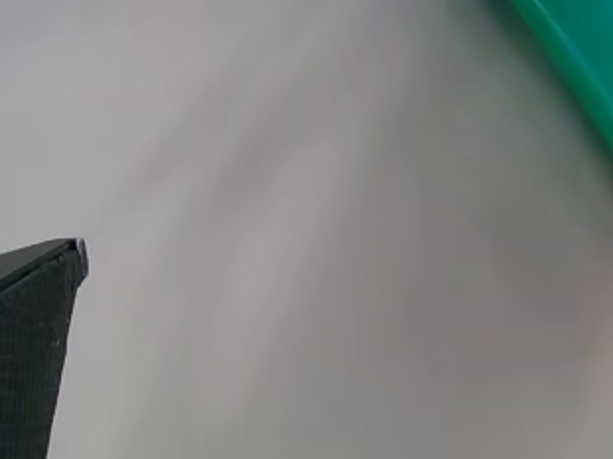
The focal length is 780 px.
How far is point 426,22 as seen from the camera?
10.37 inches

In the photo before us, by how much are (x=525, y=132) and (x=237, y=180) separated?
89 mm

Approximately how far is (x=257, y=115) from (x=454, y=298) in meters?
0.081

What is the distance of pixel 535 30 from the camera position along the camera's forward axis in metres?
0.230

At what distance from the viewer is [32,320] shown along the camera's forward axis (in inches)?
3.36

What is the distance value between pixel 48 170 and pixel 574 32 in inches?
6.02

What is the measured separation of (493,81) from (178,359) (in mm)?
135

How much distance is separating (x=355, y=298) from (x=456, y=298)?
0.026 metres

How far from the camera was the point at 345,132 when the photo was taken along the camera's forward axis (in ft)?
0.759

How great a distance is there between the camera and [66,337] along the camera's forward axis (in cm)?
9.8

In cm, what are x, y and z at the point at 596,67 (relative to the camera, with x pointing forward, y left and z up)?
(21.7, -8.2, 4.6)

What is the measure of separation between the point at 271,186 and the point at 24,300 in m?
0.138

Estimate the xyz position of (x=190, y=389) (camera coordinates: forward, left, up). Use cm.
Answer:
(18.0, 2.6, -3.6)

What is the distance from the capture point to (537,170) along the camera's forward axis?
0.746 ft

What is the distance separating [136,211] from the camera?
8.20 inches

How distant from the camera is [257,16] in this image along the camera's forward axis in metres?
0.259

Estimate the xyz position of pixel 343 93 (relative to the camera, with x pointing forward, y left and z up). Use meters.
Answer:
(0.241, -0.012, 0.043)

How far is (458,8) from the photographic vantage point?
0.269 m
